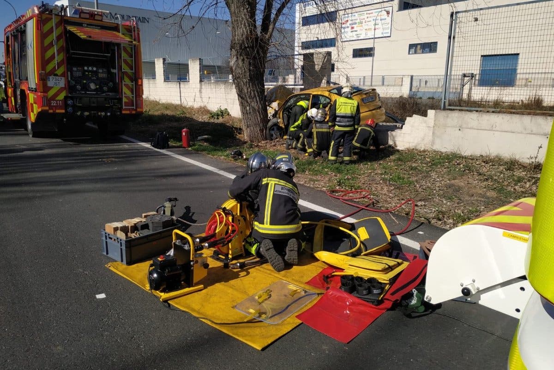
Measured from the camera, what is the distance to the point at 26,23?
1085 centimetres

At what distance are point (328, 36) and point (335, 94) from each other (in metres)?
3.61

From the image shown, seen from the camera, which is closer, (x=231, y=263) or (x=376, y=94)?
(x=231, y=263)

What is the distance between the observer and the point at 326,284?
4.08 meters

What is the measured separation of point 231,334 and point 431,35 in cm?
3482

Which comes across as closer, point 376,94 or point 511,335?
point 511,335

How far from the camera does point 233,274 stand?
169 inches

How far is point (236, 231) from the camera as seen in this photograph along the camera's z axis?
175 inches

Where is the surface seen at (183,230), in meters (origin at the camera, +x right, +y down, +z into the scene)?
(-1.22, 0.59, 5.38)

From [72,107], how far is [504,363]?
1123cm

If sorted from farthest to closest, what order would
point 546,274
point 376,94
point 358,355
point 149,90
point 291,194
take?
point 149,90 > point 376,94 > point 291,194 > point 358,355 > point 546,274

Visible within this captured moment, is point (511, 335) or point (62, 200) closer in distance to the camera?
point (511, 335)

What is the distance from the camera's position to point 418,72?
34.3 meters

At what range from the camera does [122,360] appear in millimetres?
2932

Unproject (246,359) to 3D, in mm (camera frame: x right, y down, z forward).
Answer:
(-218, 1254, 2975)

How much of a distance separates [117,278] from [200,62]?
656 inches

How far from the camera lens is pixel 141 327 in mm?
3344

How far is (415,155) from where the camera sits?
923 centimetres

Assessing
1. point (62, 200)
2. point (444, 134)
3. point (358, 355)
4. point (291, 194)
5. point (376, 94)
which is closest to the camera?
point (358, 355)

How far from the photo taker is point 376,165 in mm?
9016

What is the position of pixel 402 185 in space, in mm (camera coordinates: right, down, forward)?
(2298, 13, 7559)

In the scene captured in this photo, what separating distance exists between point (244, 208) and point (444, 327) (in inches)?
93.0

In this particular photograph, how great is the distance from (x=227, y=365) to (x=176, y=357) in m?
0.39
